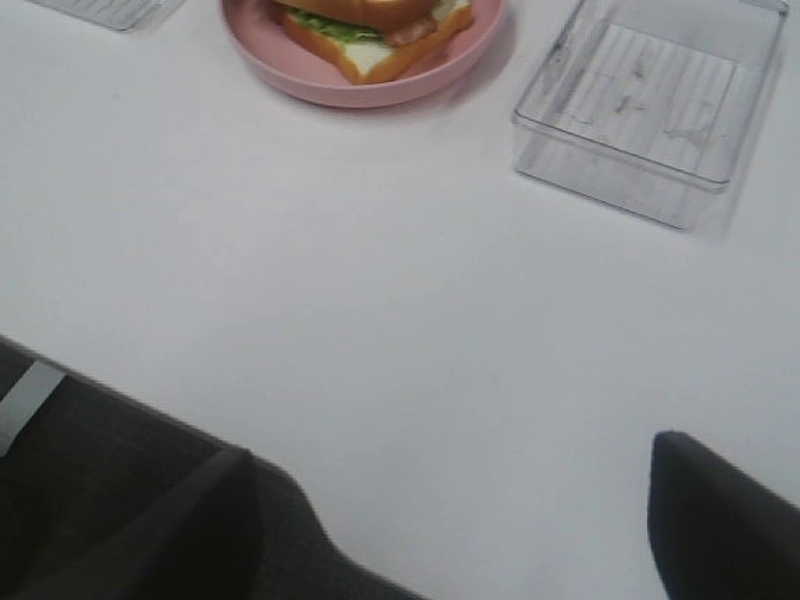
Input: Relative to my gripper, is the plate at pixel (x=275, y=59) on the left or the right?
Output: left
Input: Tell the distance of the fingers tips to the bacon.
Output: approx. 42.1 centimetres
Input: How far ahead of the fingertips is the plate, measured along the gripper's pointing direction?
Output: approx. 42.7 centimetres
